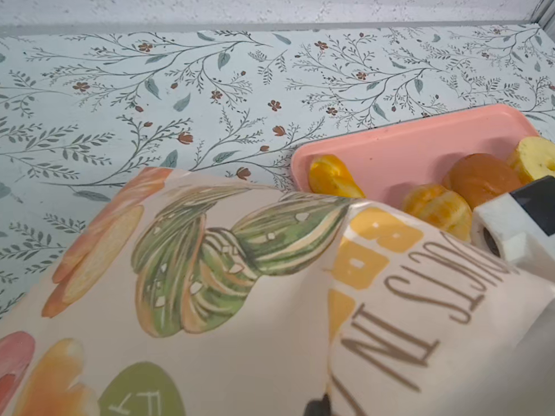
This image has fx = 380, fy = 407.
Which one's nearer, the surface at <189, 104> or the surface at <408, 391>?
The surface at <408, 391>

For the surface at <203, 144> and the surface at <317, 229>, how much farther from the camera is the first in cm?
About 30.2 centimeters

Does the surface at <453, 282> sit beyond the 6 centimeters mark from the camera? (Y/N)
Y

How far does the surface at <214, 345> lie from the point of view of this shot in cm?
About 12.5 centimeters

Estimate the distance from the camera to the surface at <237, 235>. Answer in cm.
About 14.7 centimeters

